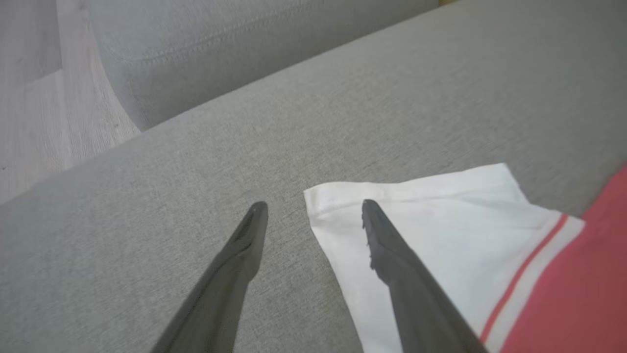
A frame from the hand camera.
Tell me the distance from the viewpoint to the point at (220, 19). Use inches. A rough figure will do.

12 in

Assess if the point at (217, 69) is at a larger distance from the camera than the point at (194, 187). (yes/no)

Yes

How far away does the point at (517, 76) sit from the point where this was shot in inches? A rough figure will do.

8 in

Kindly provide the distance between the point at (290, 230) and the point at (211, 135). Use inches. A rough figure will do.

4 in

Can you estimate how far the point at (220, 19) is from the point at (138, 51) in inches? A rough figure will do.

4 in

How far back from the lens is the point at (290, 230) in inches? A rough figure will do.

6 in

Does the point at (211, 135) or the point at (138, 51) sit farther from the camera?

The point at (138, 51)

